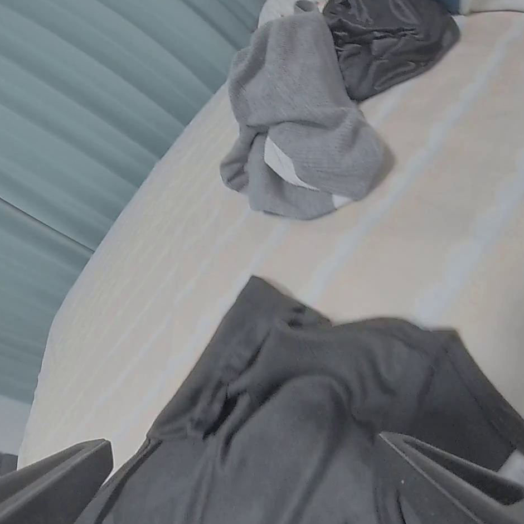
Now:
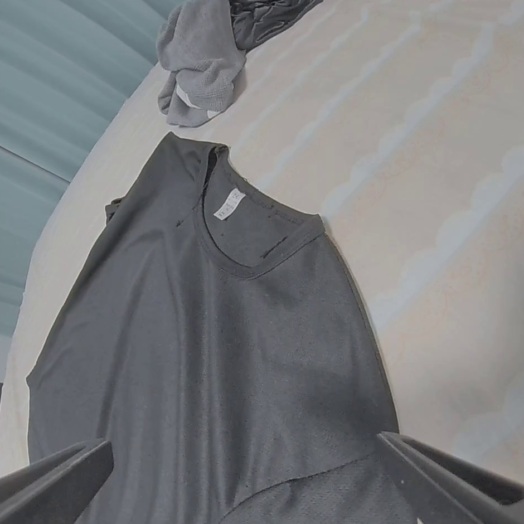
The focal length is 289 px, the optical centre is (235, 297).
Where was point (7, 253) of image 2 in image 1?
[22, 320]
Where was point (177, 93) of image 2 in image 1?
[265, 159]
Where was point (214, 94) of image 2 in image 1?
[357, 169]
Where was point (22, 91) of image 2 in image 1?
[41, 148]
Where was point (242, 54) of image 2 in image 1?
[357, 106]
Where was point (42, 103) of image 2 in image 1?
[62, 162]
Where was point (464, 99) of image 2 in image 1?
out of view
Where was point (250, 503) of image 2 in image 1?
out of view
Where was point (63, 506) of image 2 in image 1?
on the gripper
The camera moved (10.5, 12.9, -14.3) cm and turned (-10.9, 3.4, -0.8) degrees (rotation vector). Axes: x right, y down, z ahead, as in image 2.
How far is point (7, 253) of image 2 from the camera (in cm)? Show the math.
Match in image 1: (22, 320)
Lens distortion: too large to triangulate
Depth ~ 164.2 cm
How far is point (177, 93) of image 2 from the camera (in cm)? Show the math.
Match in image 1: (265, 159)
Lens distortion: too large to triangulate
Depth ~ 38.0 cm
